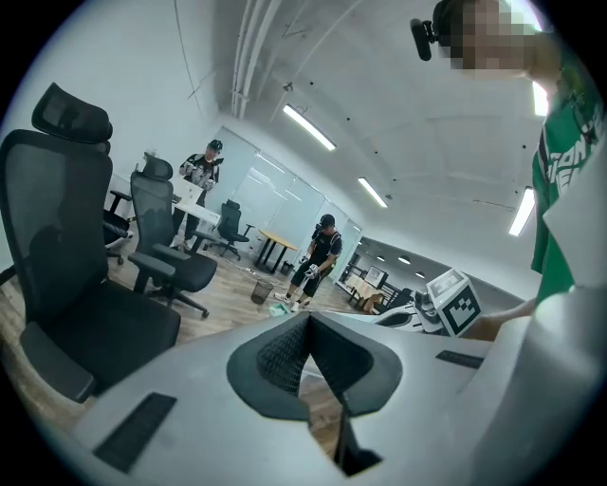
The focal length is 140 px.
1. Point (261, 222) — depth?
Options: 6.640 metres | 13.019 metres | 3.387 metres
3.387 metres
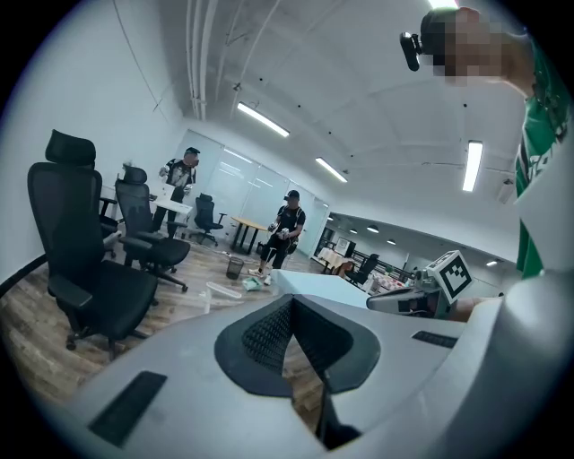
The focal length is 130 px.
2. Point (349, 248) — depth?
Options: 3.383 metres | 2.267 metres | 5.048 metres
3.383 metres
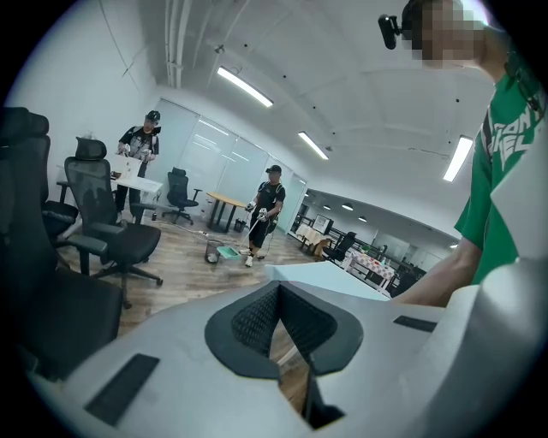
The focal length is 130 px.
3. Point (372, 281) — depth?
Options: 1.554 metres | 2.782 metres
2.782 metres
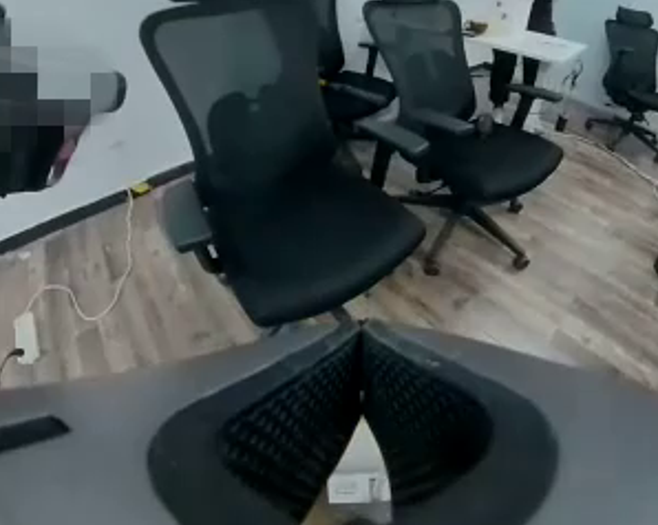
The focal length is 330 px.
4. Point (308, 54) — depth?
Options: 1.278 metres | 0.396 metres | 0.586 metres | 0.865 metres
0.865 metres
